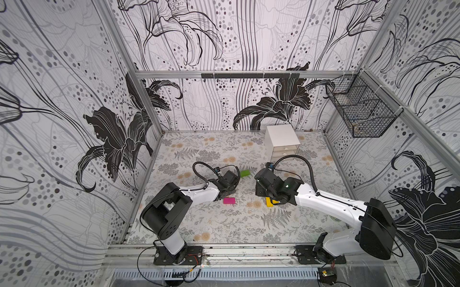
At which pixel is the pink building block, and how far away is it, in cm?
(228, 200), 90.9 cm
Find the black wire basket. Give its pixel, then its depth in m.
(365, 106), 0.906 m
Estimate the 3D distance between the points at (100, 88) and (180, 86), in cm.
39.4
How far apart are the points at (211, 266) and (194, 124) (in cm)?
84.7
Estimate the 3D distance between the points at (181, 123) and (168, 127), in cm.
10.4
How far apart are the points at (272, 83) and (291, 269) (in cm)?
92.0
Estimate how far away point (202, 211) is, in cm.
88.0
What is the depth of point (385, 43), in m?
0.794
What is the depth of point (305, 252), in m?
0.752
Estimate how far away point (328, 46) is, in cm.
85.3
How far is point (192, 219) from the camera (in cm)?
85.7
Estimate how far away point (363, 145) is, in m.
0.935
